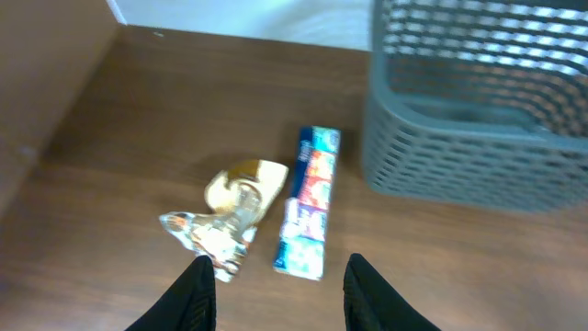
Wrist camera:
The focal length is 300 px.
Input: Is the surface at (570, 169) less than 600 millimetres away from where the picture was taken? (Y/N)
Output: Y
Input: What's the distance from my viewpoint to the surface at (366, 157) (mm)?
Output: 511 millimetres
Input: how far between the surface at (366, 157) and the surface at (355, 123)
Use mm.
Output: 150 millimetres
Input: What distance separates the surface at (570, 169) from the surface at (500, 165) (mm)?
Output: 75 millimetres
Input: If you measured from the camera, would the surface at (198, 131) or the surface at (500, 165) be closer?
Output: the surface at (500, 165)
